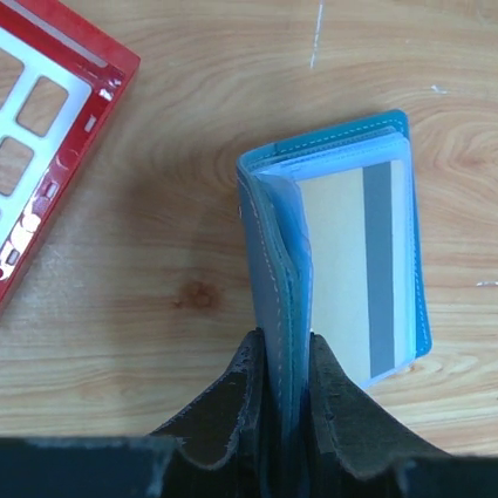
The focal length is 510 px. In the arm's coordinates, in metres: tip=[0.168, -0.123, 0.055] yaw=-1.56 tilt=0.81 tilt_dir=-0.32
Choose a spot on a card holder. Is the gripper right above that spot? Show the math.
Card holder: at (326, 182)
Where the gripper would land: (247, 314)
Offset right in the image ≈ 0.020 m
Offset up in the image ≈ 0.049 m
Image right, in the arm's axes = (cos(yaw), sin(yaw)) = (cos(-1.56), sin(-1.56)) = (0.011, -1.000)
Image up, in the arm's axes = (-sin(yaw), cos(yaw)) = (1.000, 0.011)
Move = offset right * image right + offset up * image up = 0.020 * (0.011, -1.000) + 0.049 * (1.000, 0.011) = (0.049, -0.019) m
Goal = tip + move = (0.168, -0.123) + (0.049, -0.019) = (0.217, -0.142) m
Length of the move = sqrt(0.049^2 + (-0.019)^2) = 0.053 m
Lined up (within 0.02 m)? 0.053 >= 0.02, so no
